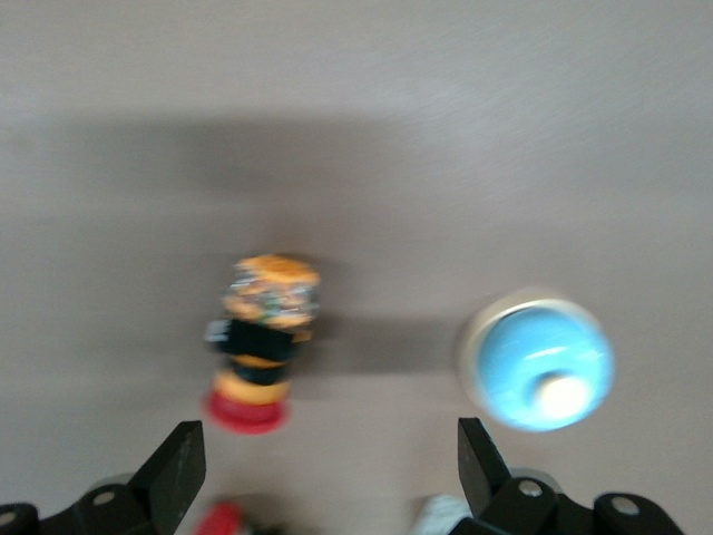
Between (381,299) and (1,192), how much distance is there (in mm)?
180

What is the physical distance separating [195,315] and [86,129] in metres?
0.096

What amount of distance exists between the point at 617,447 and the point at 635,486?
0.101 ft

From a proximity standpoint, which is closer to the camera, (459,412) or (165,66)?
(165,66)

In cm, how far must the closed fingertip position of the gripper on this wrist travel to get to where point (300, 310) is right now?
5.0

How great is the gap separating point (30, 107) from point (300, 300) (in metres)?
0.142

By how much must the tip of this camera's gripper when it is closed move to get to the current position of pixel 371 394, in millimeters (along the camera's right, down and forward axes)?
(17, 6, 62)

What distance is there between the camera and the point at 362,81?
181 mm

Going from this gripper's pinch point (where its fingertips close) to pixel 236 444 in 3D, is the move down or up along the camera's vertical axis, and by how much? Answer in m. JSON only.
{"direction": "down", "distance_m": 0.036}

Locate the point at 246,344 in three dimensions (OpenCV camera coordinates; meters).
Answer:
(-0.049, 0.033, 0.186)

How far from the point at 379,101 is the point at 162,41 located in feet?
0.304

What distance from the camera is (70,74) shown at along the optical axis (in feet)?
0.587

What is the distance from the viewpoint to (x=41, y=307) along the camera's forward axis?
210 millimetres

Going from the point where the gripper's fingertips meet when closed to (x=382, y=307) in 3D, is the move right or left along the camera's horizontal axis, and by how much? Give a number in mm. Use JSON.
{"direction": "right", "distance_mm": 22}

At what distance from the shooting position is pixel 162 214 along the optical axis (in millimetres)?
197

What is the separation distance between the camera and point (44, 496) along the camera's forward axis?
24.3 cm

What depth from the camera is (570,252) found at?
204 mm

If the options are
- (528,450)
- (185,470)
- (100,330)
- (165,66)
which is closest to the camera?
(185,470)

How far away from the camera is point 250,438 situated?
233mm

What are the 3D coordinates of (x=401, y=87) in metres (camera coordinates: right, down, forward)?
(0.018, -0.077, 0.182)

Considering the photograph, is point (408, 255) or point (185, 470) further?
point (408, 255)

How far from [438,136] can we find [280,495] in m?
0.211

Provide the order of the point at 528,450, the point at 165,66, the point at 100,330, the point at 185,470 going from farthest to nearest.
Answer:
the point at 528,450 → the point at 100,330 → the point at 165,66 → the point at 185,470

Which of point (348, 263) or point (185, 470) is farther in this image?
point (348, 263)

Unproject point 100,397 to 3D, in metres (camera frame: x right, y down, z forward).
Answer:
(-0.136, 0.067, 0.225)

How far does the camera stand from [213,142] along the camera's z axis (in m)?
0.188

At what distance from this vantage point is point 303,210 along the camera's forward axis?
0.197 meters
